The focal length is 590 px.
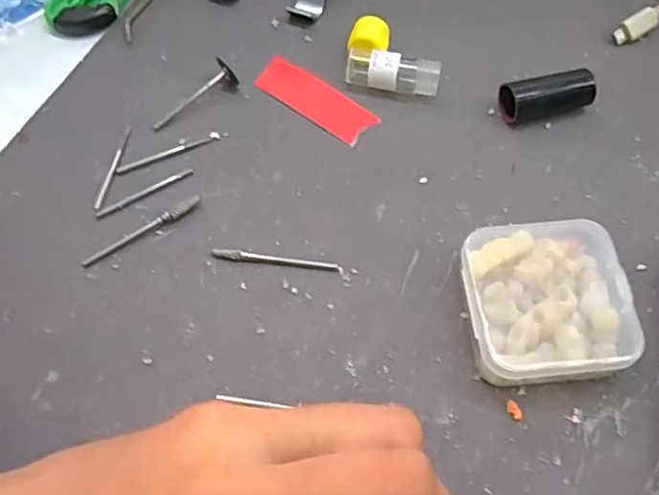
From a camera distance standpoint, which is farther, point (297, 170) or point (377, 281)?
point (297, 170)

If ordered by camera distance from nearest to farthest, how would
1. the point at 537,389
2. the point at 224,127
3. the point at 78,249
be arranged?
the point at 537,389
the point at 78,249
the point at 224,127

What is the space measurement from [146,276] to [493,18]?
212mm

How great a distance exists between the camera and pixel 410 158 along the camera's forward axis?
0.258 meters

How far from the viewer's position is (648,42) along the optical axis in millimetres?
284

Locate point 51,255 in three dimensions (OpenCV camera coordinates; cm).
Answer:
(-11.0, 0.3, 24.1)

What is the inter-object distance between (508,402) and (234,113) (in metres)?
0.170

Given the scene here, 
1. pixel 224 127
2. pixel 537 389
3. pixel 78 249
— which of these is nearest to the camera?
pixel 537 389

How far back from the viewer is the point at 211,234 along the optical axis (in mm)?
244

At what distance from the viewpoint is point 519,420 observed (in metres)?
0.207

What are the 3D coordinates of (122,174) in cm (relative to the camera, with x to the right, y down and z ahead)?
(-8.9, -3.2, 25.9)

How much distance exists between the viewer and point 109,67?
0.288 m

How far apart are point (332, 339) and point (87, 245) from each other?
4.18 inches

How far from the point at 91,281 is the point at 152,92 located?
0.097m

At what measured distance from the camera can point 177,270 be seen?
236 mm

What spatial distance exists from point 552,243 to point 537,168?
0.048 meters

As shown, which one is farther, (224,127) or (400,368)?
(224,127)

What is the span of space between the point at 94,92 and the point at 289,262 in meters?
0.131

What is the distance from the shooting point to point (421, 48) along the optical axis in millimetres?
284

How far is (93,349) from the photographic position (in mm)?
225

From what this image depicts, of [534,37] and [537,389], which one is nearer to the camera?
[537,389]

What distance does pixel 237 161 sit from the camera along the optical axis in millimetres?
260

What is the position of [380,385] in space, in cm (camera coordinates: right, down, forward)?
(1.8, 4.9, 21.4)
